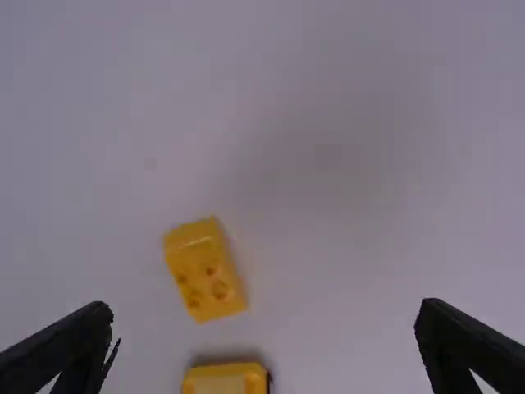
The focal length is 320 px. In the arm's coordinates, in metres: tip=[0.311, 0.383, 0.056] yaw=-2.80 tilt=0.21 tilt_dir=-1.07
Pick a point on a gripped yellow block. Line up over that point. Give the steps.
Gripped yellow block: at (199, 262)
Going straight down, the gripper lands at: (271, 224)
Error right in the picture ≈ -0.039 m
Error up in the picture ≈ -0.016 m
Picture right, in the arm's axes = (cos(yaw), sin(yaw)) = (cos(-2.80), sin(-2.80)) = (-0.942, -0.335)
Picture up, in the arm's axes = (-sin(yaw), cos(yaw)) = (0.335, -0.942)
Move = error right × picture right + error up × picture up = -0.039 × (-0.942, -0.335) + (-0.016) × (0.335, -0.942) = (0.031, 0.028) m
Target = tip + move = (0.311, 0.383) + (0.031, 0.028) = (0.342, 0.411) m
Distance to move = √(0.031² + 0.028²) = 0.042 m
Lined up already (within 0.02 m)? 0.042 ≥ 0.02, so no
